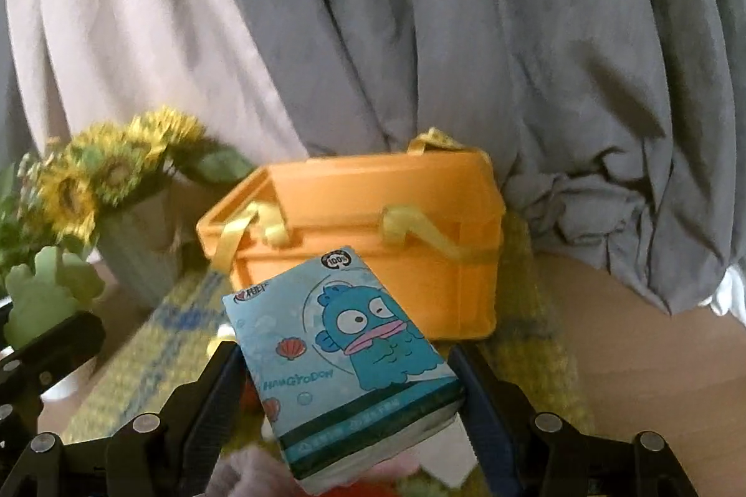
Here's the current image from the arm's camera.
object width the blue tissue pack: 4.8 centimetres
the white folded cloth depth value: 25.0 centimetres
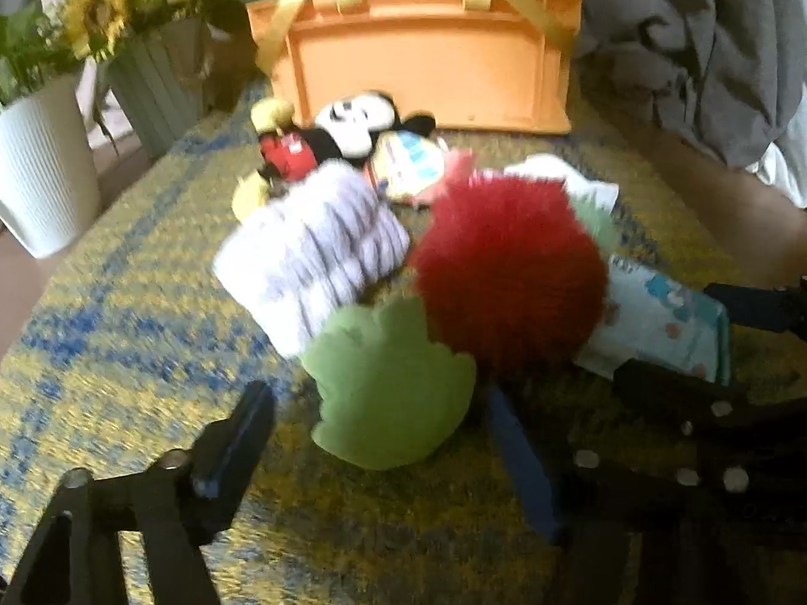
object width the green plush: 4.9 centimetres
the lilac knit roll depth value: 13.1 centimetres
